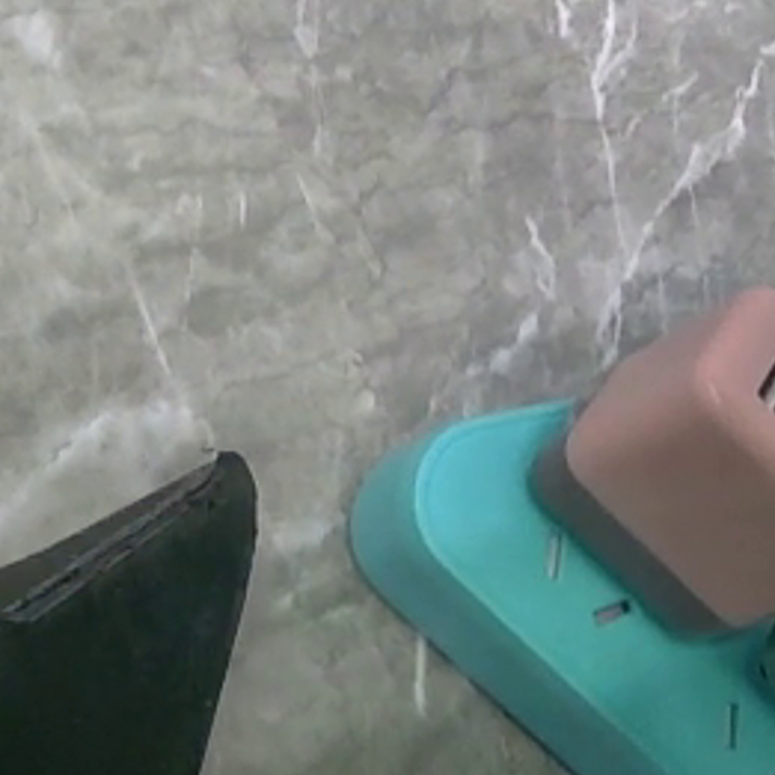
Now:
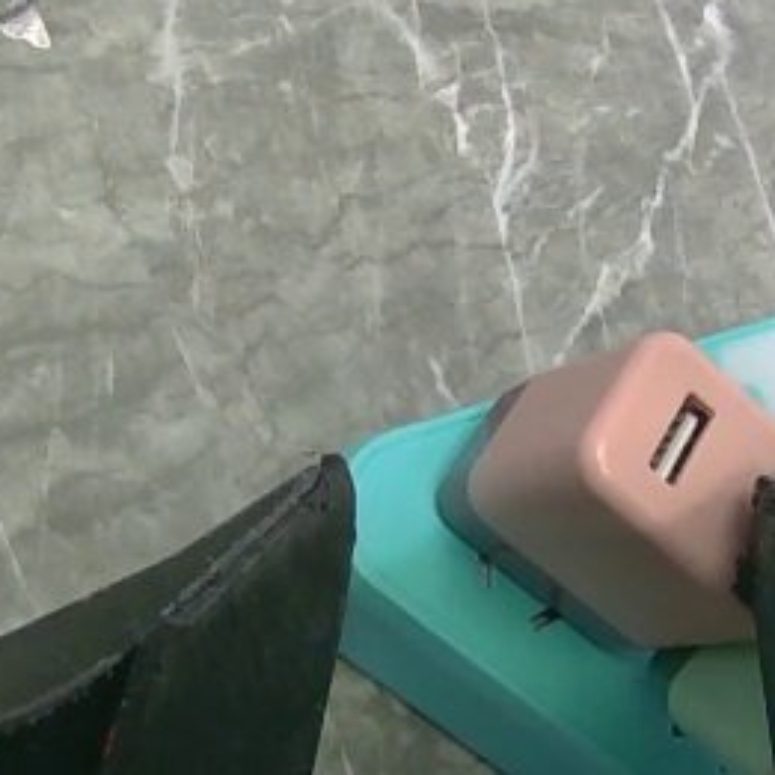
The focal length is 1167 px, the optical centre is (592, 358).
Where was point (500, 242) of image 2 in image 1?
[596, 118]
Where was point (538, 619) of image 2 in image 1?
moved
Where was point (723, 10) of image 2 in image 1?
out of view
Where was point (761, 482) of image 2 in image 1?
moved
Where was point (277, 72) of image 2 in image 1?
out of view
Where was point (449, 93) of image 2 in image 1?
out of view
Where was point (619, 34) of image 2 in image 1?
out of view
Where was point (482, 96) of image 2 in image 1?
out of view
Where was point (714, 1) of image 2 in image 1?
out of view
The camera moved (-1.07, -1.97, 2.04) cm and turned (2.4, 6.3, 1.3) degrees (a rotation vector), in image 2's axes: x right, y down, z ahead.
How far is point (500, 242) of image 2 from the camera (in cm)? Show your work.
Match in image 1: (596, 118)
Lens distortion: small
Corrected for the turn = (596, 118) rotated by (-2.4, -6.3, -1.3) degrees = (463, 169)
Shift in y = 169 - 242 = -73 px
Pixels from centre = 169 - 358 = -189 px
Depth = (focal length * move down - pixels from centre * move ahead) / shift = (1167 * (-1.97) - (-189) * 2.04) / (-73) = (-2298.99 - (-385.56)) / (-73) = -1913.43 / (-73) = 26.2 cm
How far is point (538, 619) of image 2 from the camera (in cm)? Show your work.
Match in image 1: it moved, so can't triangulate
Depth by eye ≈ 17.6 cm
